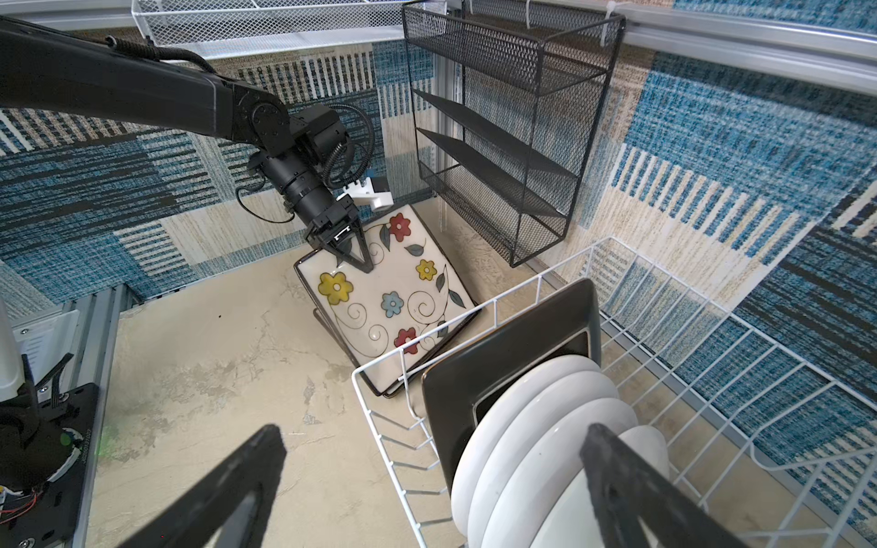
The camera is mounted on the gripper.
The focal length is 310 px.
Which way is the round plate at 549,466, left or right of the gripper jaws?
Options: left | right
right
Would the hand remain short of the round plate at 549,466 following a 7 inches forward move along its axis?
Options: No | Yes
No
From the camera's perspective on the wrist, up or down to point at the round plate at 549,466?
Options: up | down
down
